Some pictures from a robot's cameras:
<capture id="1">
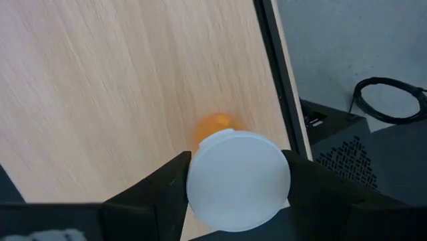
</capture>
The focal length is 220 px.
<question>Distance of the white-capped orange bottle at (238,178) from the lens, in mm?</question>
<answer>Roughly 88 millimeters.</answer>
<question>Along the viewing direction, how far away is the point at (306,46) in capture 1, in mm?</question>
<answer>Roughly 1014 millimeters.</answer>
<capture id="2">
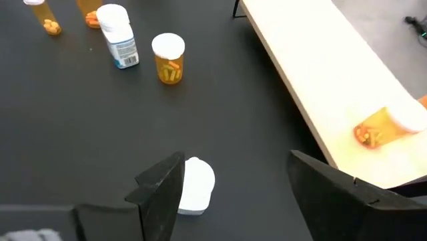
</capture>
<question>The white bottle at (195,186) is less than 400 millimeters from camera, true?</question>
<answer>Yes.</answer>
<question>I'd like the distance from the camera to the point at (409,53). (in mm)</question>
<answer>Roughly 1852 millimeters.</answer>
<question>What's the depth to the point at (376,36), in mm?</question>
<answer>Roughly 1906 millimeters.</answer>
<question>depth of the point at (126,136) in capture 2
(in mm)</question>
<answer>Roughly 302 millimeters.</answer>
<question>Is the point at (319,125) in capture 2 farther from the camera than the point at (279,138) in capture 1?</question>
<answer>Yes.</answer>
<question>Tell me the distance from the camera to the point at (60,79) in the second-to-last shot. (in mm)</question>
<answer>Roughly 137 millimeters.</answer>
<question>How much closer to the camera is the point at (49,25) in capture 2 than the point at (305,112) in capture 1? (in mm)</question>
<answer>356 millimeters.</answer>
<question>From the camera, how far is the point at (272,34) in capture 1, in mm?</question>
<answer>Roughly 145 millimeters.</answer>
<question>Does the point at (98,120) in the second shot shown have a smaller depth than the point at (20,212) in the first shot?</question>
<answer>No.</answer>
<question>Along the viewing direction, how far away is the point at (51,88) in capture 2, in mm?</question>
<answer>Roughly 321 millimeters.</answer>
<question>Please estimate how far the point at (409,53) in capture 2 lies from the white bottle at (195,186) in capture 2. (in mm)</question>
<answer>Roughly 2461 millimeters.</answer>
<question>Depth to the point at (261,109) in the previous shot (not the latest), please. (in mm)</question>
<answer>Roughly 151 millimeters.</answer>
